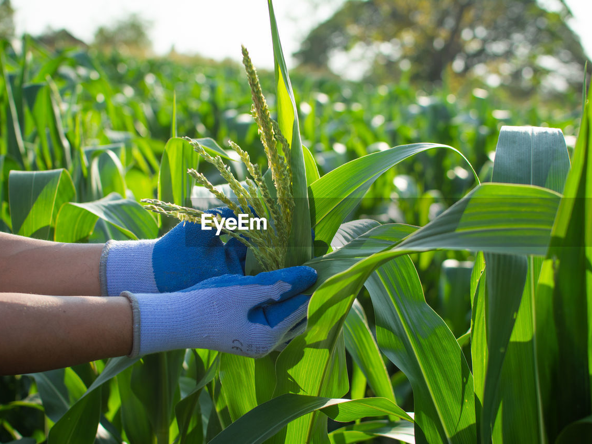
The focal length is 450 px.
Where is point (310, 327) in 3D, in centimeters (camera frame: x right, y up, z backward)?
(2, -16, -68)

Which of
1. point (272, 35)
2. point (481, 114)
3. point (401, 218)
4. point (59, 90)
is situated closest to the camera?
point (272, 35)

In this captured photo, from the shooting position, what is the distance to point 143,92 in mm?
5429

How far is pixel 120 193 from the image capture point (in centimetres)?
150

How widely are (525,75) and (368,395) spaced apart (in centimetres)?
3297

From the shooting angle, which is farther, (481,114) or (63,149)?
(481,114)

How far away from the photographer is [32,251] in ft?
3.31

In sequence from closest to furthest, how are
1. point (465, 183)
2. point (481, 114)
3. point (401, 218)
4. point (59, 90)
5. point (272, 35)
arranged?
1. point (272, 35)
2. point (401, 218)
3. point (465, 183)
4. point (59, 90)
5. point (481, 114)

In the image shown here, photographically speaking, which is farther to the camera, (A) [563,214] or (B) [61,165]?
(B) [61,165]

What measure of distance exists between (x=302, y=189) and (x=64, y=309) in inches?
17.8

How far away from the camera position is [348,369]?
1710 mm

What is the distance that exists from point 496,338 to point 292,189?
0.37 m

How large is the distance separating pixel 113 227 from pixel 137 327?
69 centimetres

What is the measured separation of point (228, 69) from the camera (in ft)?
43.7

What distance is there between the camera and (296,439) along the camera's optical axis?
2.86 feet

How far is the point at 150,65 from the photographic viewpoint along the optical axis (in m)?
9.72

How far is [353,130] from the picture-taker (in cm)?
324

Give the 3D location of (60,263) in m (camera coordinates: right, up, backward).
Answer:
(-0.54, -0.09, -1.00)

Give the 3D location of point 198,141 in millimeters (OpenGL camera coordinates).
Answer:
(-255, 210, -1154)

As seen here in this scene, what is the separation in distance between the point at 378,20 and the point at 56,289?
3439 cm

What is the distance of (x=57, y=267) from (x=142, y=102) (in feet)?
12.2

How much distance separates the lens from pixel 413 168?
316 centimetres

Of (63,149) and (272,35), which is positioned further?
(63,149)
